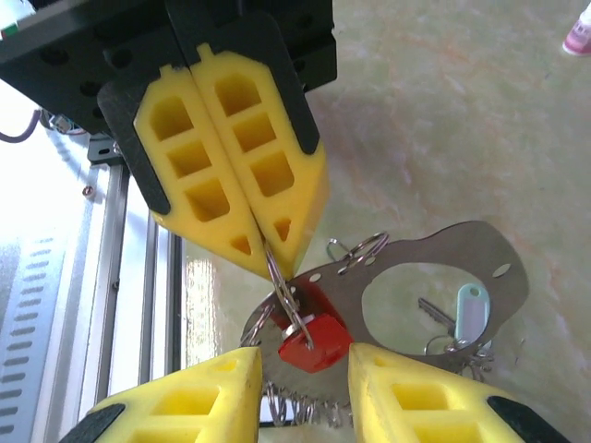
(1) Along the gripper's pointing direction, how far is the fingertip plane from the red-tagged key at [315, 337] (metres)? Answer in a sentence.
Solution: For the fingertips to be even with the red-tagged key at [315, 337], the arm must advance 0.014 metres.
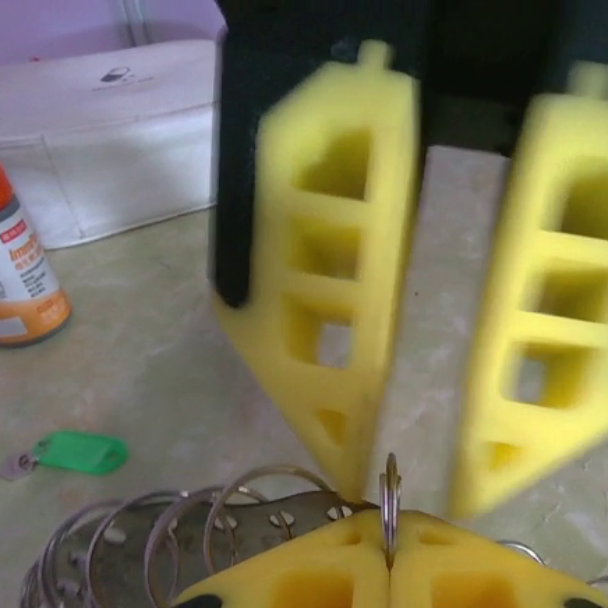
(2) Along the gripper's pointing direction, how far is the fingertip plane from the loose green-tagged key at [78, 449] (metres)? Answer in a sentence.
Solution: For the fingertips to be even with the loose green-tagged key at [78, 449], the arm must advance 0.146 metres.
